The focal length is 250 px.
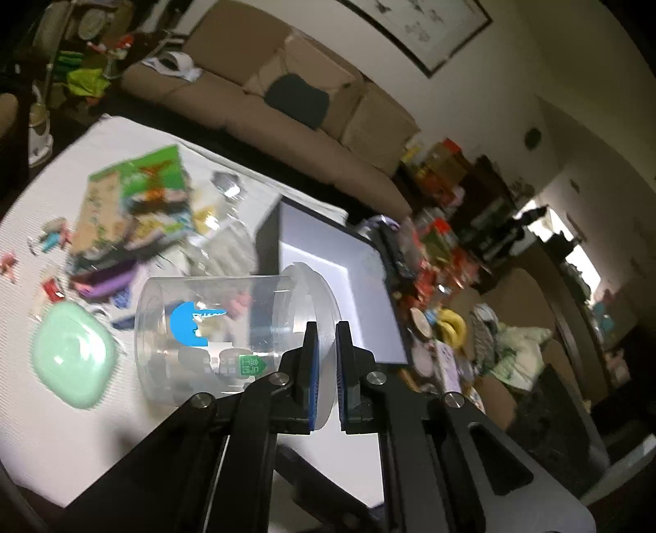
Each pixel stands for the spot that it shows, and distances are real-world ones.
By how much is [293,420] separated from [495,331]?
160.3 centimetres

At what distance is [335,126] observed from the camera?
150.3 cm

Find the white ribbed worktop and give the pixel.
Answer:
(82, 443)

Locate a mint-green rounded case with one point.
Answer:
(72,357)

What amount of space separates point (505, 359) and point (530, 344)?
0.218 meters

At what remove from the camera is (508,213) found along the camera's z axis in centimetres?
249.3

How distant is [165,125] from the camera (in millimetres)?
827

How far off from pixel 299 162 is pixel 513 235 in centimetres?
278.7

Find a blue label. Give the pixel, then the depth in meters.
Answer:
(182,324), 0.115 meters

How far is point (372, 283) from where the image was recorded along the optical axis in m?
0.615

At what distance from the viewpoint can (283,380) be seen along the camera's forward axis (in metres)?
0.081

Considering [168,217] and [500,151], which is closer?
[168,217]

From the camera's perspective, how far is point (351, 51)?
1.307m

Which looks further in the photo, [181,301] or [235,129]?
[235,129]

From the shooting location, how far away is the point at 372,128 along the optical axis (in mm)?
1555

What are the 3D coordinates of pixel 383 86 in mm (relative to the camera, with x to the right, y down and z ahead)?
(438, -1374, 1554)

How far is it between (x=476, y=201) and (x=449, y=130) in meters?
0.822

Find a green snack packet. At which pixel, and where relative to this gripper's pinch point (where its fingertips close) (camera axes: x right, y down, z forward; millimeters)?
[135, 193], offset (-314, -156, 191)

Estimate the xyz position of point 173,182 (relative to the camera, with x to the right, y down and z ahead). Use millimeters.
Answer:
(-255, -140, 355)

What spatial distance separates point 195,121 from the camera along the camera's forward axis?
86.6 cm

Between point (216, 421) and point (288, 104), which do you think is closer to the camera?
point (216, 421)
